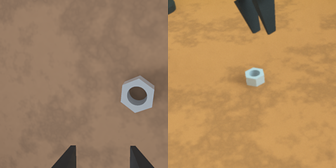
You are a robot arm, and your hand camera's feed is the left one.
Please check if the fingers are aligned to the nut at [136, 103] within 2 centimeters.
Answer:
No.
What distance along the pointing axis separates the jaws from the nut at [136, 103] in centimetres? Use a full sentence.
Answer:
The forward distance from the fingertips along the gripper's pointing direction to the nut at [136, 103] is 7.8 centimeters.
